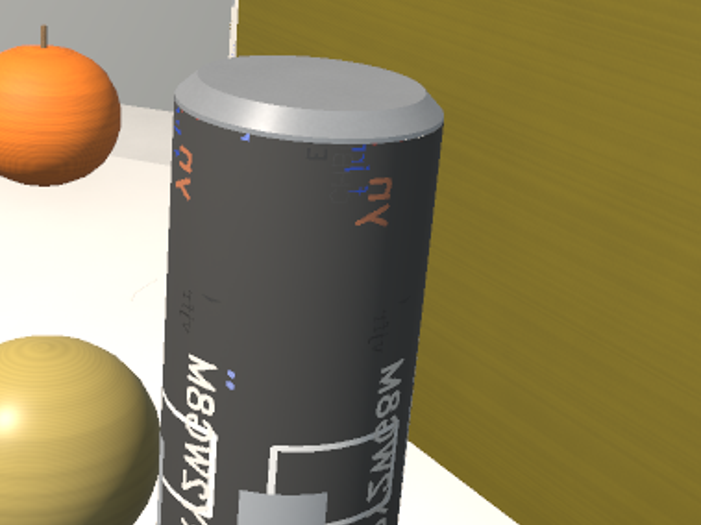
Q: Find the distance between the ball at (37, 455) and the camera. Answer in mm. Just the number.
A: 269
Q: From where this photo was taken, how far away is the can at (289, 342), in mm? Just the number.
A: 223
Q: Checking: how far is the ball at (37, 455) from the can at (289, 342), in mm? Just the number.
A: 78
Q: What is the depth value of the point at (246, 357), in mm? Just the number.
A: 225
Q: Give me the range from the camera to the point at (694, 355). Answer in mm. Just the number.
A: 268
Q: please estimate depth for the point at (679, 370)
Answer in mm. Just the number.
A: 272
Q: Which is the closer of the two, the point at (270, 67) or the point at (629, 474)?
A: point at (270, 67)
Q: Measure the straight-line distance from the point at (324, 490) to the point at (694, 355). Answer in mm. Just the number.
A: 94
